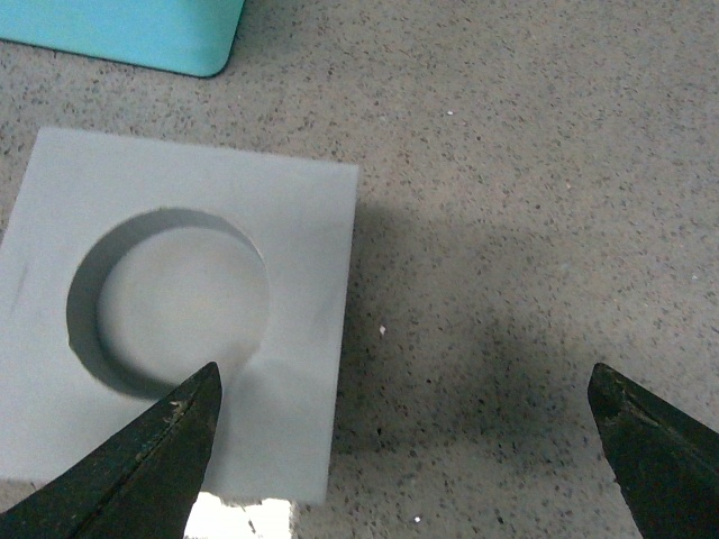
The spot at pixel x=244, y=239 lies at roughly 12.2 centimeters from the camera.
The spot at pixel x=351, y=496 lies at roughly 17.6 centimeters from the camera.
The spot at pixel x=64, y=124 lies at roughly 20.4 centimeters from the camera.
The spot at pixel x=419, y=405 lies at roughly 18.7 centimeters from the camera.
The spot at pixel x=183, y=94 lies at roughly 21.4 centimeters from the camera.
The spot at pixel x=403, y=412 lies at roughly 18.6 centimeters from the camera.
